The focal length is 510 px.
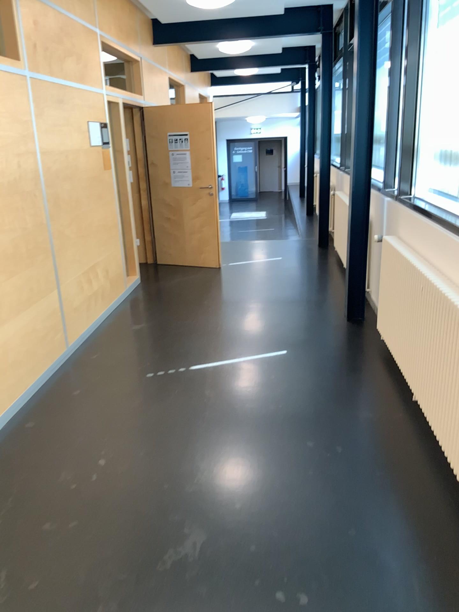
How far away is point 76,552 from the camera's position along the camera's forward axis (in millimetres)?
2094

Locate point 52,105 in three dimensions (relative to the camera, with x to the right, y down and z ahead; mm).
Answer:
(-1304, -1439, 3789)

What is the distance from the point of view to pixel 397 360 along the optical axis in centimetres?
338

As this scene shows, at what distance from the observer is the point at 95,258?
470 centimetres

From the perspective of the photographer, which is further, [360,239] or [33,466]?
[360,239]

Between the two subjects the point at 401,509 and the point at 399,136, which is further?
the point at 399,136

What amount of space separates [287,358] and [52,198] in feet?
6.86

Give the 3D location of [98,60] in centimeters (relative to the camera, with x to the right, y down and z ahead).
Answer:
(-123, -225, 480)

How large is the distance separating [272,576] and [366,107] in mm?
3418

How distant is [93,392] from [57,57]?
256 centimetres

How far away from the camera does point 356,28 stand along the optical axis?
3908 millimetres

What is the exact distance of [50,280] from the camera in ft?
12.2

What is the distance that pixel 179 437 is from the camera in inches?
113

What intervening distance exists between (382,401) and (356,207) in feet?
5.81

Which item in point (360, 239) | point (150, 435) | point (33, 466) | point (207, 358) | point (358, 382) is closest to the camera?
point (33, 466)

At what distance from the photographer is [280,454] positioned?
2678mm

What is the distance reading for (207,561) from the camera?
2.01 meters

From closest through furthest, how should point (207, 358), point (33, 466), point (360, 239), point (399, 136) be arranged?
point (33, 466), point (207, 358), point (399, 136), point (360, 239)

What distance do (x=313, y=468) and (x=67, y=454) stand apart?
1.31 metres

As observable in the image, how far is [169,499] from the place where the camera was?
238 cm

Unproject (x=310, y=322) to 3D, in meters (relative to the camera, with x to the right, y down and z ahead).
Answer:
(0.72, 0.21, 4.47)

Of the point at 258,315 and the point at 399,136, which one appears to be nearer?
the point at 399,136

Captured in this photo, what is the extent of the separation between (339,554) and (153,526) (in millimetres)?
791
